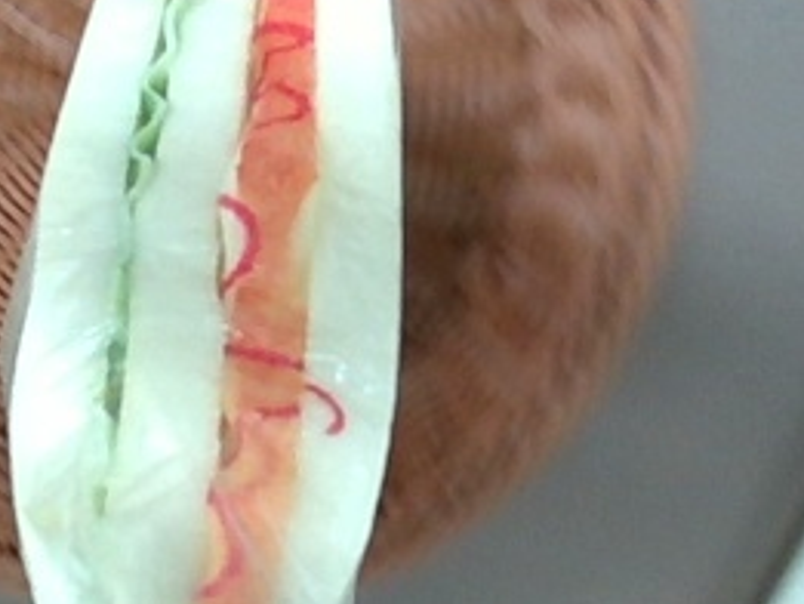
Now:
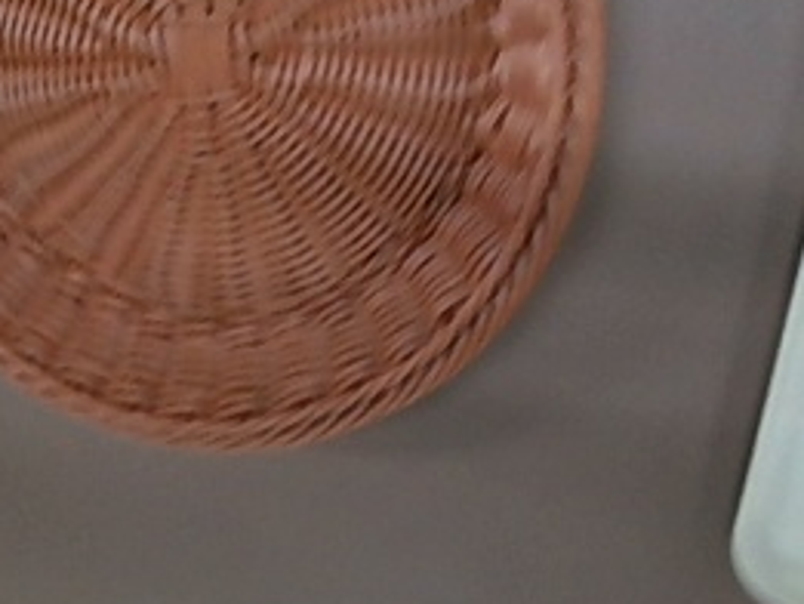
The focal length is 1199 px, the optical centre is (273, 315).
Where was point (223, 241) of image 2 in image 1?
hidden
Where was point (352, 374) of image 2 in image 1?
hidden
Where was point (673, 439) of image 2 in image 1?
out of view
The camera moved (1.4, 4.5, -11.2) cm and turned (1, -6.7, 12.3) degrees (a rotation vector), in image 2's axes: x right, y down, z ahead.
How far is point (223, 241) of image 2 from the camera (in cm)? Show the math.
Match in image 1: hidden, so can't triangulate
Depth ~ 48.5 cm
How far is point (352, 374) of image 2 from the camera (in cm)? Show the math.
Match in image 1: hidden, so can't triangulate
Depth ~ 45.4 cm
